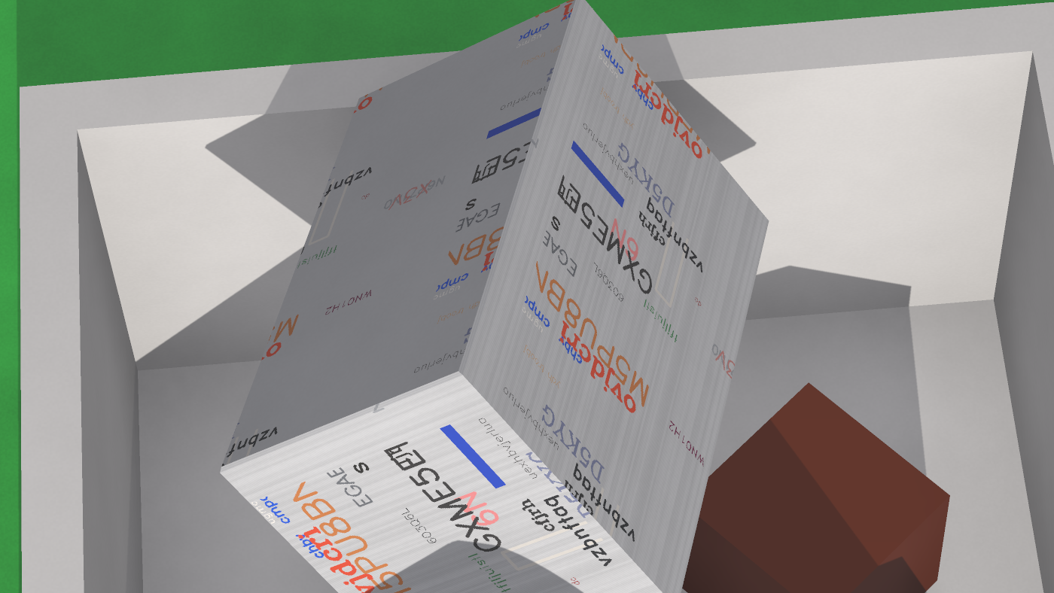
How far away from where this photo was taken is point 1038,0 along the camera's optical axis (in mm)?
1016

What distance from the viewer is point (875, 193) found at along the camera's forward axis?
911mm

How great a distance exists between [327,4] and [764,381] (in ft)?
0.581

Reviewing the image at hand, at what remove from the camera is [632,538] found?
765 mm

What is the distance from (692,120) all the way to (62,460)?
18.0cm

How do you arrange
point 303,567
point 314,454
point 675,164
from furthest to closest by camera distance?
point 303,567 > point 675,164 > point 314,454

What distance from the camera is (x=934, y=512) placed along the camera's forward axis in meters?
0.877

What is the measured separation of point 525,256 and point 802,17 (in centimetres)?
27.0

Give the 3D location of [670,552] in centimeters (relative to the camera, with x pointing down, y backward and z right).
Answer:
(5.6, -77.5, 3.1)

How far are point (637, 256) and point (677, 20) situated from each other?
0.734 ft

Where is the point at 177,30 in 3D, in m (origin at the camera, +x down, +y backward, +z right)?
(-0.076, -1.020, -0.100)

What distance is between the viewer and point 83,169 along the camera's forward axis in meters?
0.866

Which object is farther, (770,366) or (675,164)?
(770,366)

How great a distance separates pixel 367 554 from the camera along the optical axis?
0.779 m

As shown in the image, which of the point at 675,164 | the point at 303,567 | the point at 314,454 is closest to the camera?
the point at 314,454

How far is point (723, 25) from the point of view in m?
1.015

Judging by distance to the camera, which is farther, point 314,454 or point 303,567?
point 303,567

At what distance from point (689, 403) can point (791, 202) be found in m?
0.124

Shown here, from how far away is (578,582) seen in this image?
77.0 centimetres

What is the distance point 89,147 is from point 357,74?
0.222ft

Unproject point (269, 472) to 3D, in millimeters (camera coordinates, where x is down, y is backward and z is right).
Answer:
(38, -767, -56)

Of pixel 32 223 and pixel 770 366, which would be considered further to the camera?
pixel 770 366

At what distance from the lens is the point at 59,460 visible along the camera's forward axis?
31.93 inches
